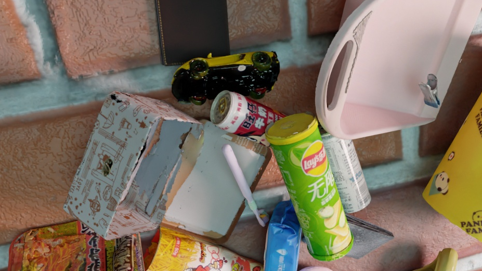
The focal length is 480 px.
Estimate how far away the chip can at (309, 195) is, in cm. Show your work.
Edges: (286, 116), (340, 257)
Physical size parallel to the image plane ≈ 21.4 cm
Apparent size = √((340 - 286)² + (257 - 116)²) = 151 px
Depth = focal length × physical size / apparent size = 480 × 21.4 / 151 = 68.0 cm
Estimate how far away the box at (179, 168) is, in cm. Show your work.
Edges: (86, 148), (241, 215)
Physical size parallel to the image plane ≈ 23.9 cm
Apparent size = √((241 - 86)² + (215 - 148)²) = 169 px
Depth = focal length × physical size / apparent size = 480 × 23.9 / 169 = 67.9 cm
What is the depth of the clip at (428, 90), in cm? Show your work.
Edges: (429, 73), (434, 107)
Physical size parallel to the image plane ≈ 5.0 cm
Apparent size = √((434 - 429)² + (107 - 73)²) = 34 px
Depth = focal length × physical size / apparent size = 480 × 5.0 / 34 = 70.6 cm
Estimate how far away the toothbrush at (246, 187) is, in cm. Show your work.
Edges: (223, 146), (265, 225)
Physical size parallel to the image plane ≈ 13.1 cm
Apparent size = √((265 - 223)² + (225 - 146)²) = 89 px
Depth = focal length × physical size / apparent size = 480 × 13.1 / 89 = 70.7 cm
